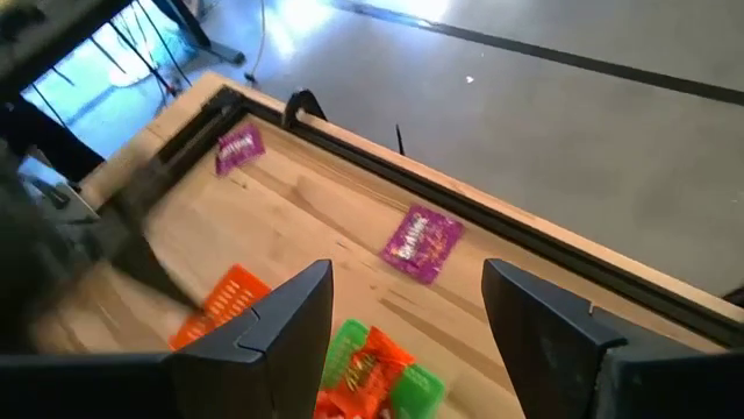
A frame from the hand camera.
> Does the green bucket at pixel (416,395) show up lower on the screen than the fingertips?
Yes.
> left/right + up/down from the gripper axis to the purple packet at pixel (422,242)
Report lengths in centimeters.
Aligning the claw with the purple packet at pixel (422,242) in the gripper frame takes 4 centimeters to the right and 14 centimeters down.
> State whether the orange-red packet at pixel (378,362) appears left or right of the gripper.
Left, I think.
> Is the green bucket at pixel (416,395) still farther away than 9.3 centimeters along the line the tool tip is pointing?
yes
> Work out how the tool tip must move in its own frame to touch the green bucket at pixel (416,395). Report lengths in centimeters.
In the end effector's own frame, reaching the green bucket at pixel (416,395) takes a move of 2 centimeters to the right, 21 centimeters down and 16 centimeters forward.
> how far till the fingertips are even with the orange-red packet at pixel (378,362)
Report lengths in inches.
Around 7 inches to go.
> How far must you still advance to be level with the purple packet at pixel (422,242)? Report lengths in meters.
About 0.32 meters.
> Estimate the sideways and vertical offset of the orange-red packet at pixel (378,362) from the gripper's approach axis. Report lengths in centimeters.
Move 1 centimeter to the left and 19 centimeters down.
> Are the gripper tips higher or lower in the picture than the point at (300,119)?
In the picture, the gripper tips appear lower than the point at (300,119).
